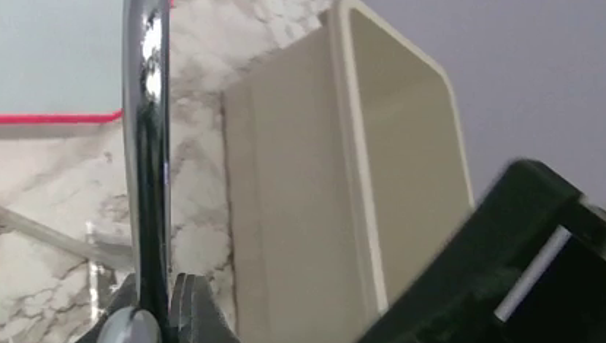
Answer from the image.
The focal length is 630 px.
Q: I'd like the distance from the camera to the point at [24, 158]. Tell me briefly.
A: That's 388 millimetres.
Q: The point at [260, 59] or the point at [367, 285]: which one is farther away from the camera? Tell me briefly.
A: It would be the point at [260, 59].
Q: how far is the point at [327, 267] from the point at [62, 178] in real life
Tell me briefly.
A: About 197 millimetres.
